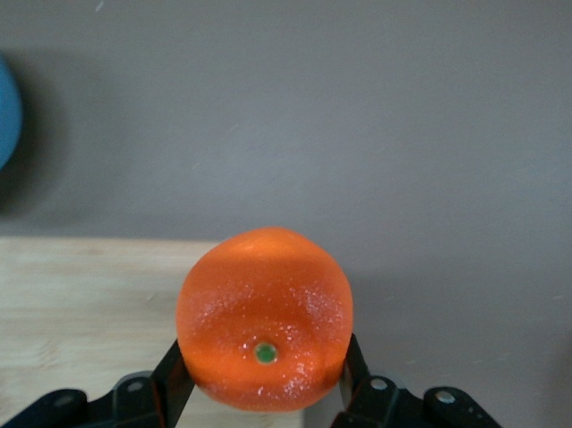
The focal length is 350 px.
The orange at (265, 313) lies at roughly 119mm from the camera.
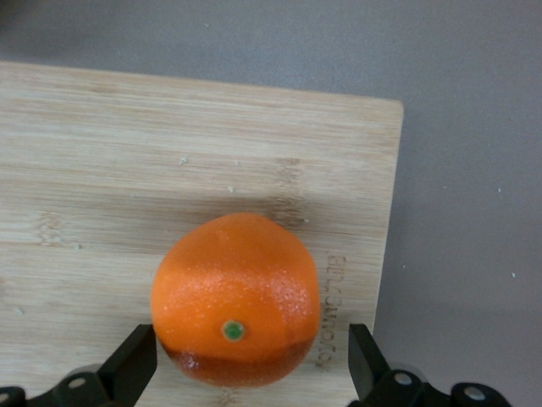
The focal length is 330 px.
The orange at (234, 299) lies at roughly 119mm from the camera.
